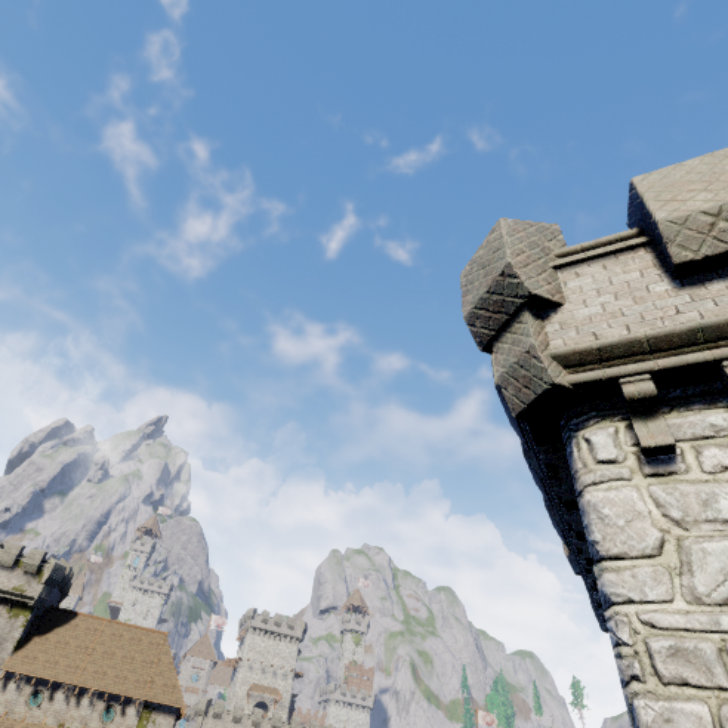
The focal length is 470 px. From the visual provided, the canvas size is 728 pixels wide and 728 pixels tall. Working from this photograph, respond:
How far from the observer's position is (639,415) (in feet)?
19.3

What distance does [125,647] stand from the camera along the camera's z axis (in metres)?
45.0

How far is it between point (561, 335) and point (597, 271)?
1.25 meters

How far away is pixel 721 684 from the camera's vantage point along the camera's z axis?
173 inches

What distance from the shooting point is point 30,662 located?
1593 inches

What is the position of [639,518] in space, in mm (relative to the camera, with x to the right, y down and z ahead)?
(2834, 1553, 5355)

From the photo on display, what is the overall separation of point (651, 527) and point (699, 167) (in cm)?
491

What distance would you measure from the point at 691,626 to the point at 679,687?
0.51 m

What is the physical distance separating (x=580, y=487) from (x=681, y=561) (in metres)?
1.19

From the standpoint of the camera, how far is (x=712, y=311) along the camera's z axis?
19.4 ft

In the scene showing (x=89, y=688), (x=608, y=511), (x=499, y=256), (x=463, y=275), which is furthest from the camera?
(x=89, y=688)

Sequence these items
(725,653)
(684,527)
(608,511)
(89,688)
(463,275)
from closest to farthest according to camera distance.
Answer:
(725,653) < (684,527) < (608,511) < (463,275) < (89,688)

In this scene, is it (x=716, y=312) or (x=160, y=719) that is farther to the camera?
(x=160, y=719)

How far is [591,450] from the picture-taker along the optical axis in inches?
238

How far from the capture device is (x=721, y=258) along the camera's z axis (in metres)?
6.09

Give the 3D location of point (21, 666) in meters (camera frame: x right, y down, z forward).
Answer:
(-28.99, 25.13, 39.86)

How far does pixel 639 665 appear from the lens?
15.5 feet

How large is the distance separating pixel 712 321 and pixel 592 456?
2049mm

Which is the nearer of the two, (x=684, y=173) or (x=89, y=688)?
(x=684, y=173)

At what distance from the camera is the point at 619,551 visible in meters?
5.29

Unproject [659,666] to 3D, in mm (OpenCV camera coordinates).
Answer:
(2543, 2594, 4628)

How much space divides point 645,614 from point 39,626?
54.7 m

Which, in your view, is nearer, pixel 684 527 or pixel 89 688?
pixel 684 527
